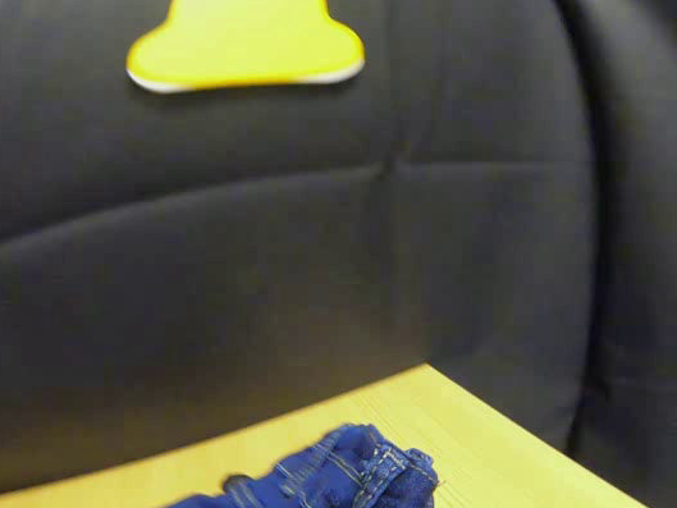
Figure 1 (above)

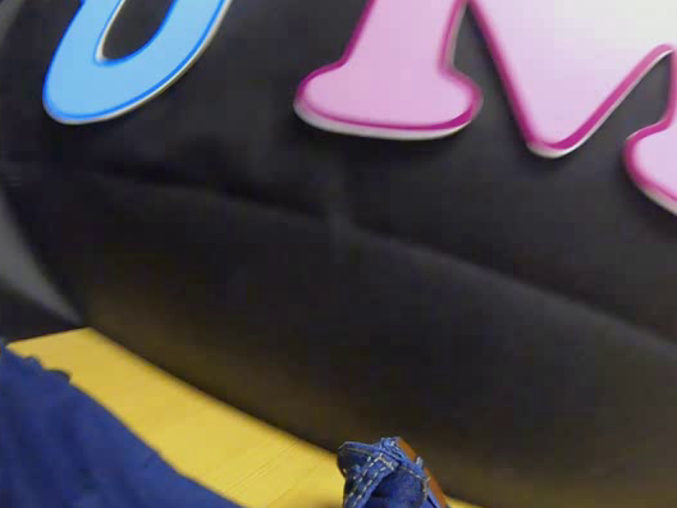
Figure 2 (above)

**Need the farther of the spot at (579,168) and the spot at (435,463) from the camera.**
the spot at (435,463)

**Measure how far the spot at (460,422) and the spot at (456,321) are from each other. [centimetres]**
Around 14.2 centimetres, point to point.

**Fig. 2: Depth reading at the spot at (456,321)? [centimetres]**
Approximately 41.7 centimetres.

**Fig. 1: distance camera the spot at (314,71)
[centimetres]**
Maybe 31.8 centimetres.

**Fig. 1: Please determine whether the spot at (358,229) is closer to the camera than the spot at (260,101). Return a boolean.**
false

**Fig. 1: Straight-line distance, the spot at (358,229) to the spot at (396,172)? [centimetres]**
Looks like 7.1 centimetres.

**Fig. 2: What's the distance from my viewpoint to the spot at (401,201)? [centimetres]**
42.1 centimetres.

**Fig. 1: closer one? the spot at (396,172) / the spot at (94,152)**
The closer one is the spot at (94,152).

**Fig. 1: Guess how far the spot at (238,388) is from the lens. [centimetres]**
The camera is 35.9 centimetres from the spot at (238,388).

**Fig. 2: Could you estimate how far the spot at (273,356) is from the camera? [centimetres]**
The camera is 50.8 centimetres from the spot at (273,356).

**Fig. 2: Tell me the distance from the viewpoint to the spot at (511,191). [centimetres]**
The spot at (511,191) sits about 37.9 centimetres away.

